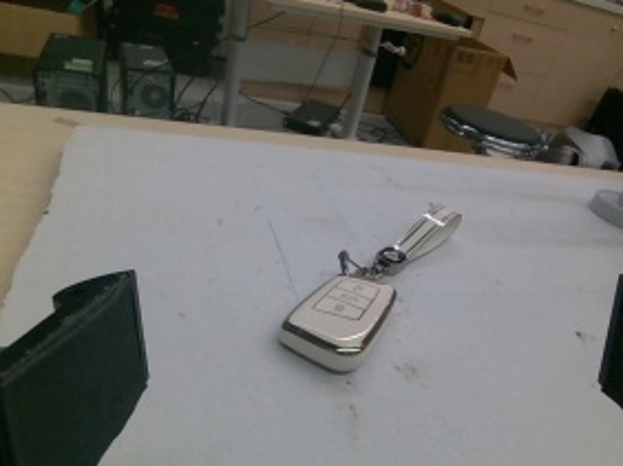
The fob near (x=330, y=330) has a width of 38 millimeters.
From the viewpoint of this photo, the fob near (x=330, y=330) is 220 millimeters away.
